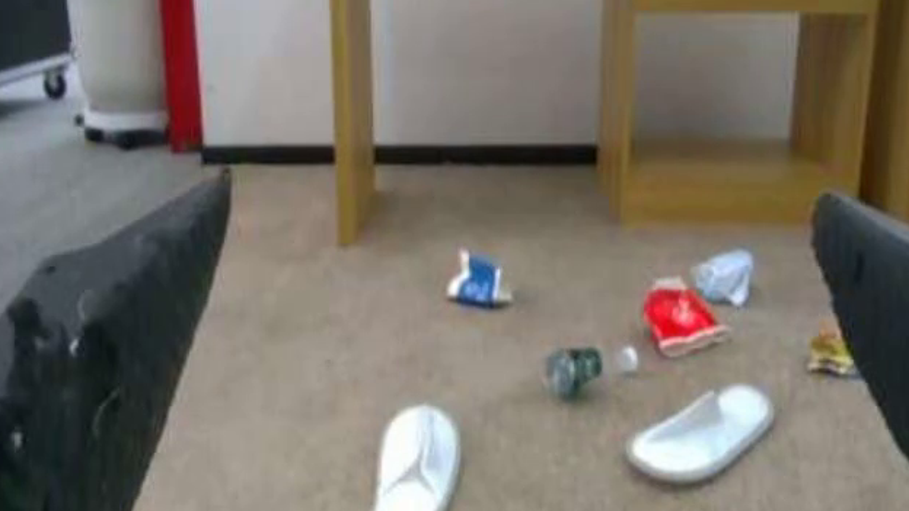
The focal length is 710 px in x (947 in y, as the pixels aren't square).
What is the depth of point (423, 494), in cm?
86.8
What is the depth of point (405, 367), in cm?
117.8
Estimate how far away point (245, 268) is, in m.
1.522
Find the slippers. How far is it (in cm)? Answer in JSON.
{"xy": [411, 482], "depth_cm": 89.0}
